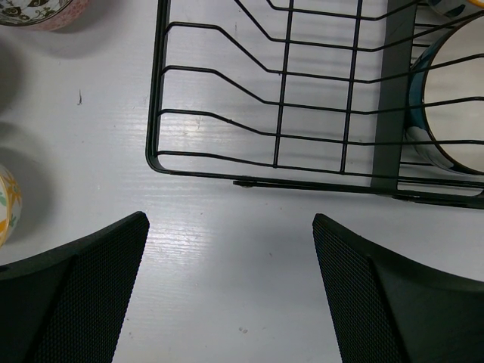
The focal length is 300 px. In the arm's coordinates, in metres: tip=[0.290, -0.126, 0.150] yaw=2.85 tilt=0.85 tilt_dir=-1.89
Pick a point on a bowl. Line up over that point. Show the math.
Bowl: at (456, 121)
Going straight down, the gripper lands at: (232, 196)
Error right in the image ≈ 0.158 m
Error up in the image ≈ 0.061 m
Image right, in the arm's axes = (cos(yaw), sin(yaw)) = (cos(2.85), sin(2.85)) = (-0.958, 0.287)
Image up, in the arm's axes = (-sin(yaw), cos(yaw)) = (-0.287, -0.958)
Move = error right × image right + error up × image up = 0.158 × (-0.958, 0.287) + 0.061 × (-0.287, -0.958) = (-0.169, -0.013) m
Goal = tip + move = (0.290, -0.126) + (-0.169, -0.013) = (0.121, -0.139) m
Distance to move = √((-0.169)² + (-0.013)²) = 0.169 m
Lined up to begin with (within 0.02 m)? 0.169 ≥ 0.02, so no
